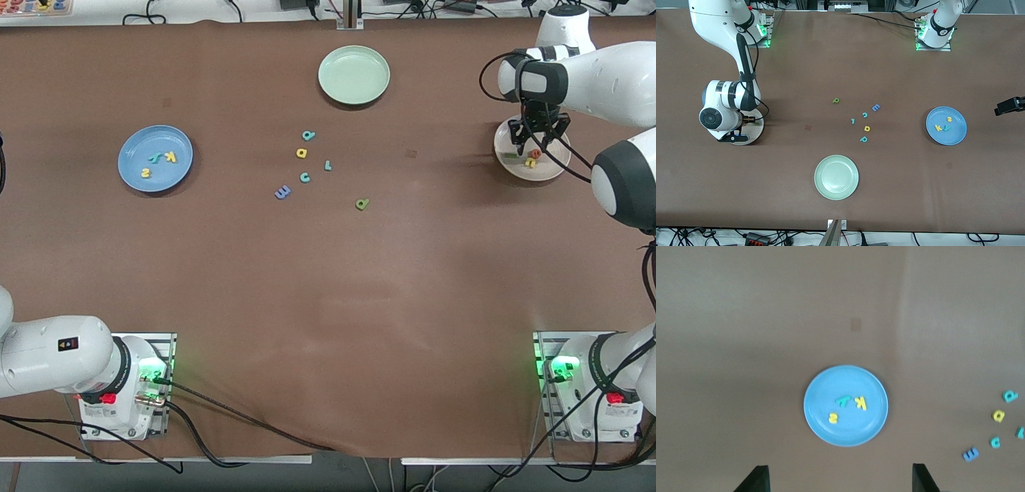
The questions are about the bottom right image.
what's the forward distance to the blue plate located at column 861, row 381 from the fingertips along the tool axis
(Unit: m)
0.413
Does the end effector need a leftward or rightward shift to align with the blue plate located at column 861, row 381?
right
